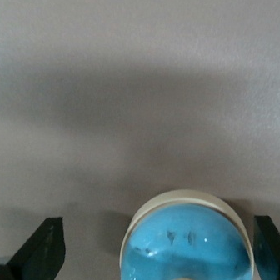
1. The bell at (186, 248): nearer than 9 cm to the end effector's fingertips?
Yes
